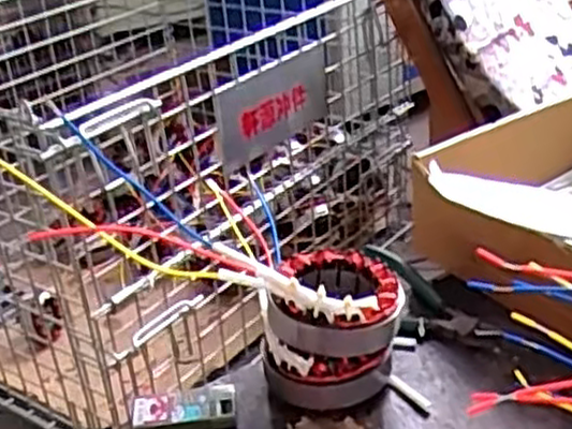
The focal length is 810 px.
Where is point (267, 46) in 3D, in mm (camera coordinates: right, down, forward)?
(-30, -287, 1412)

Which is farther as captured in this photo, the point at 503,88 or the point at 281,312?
the point at 503,88

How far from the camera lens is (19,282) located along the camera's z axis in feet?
4.143

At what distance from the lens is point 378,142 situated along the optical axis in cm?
148.6

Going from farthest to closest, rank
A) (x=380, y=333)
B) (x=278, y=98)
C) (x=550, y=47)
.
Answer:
1. (x=550, y=47)
2. (x=278, y=98)
3. (x=380, y=333)

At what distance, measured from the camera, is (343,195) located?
1.416m

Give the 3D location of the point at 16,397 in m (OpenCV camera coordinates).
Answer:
(-0.407, 0.277, 1.245)

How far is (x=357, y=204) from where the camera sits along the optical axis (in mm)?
1453

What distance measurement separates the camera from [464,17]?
4.087ft

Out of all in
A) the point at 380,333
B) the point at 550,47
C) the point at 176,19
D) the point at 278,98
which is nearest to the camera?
the point at 380,333

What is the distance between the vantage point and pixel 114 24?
1.894 meters

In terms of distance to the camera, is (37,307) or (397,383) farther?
(37,307)

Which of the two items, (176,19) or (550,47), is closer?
(550,47)

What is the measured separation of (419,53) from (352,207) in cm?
29.2

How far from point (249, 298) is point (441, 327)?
27.05 inches

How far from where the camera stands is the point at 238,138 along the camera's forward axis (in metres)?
1.104

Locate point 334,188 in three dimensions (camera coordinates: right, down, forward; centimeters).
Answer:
(8.4, -4.5, 140.9)

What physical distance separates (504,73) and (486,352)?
0.785m

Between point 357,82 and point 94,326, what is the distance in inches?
25.08

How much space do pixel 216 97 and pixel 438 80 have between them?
47.2cm

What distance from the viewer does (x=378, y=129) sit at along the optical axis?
4.816 feet

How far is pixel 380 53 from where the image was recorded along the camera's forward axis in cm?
135.1

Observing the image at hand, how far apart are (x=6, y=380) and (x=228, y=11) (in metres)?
0.852
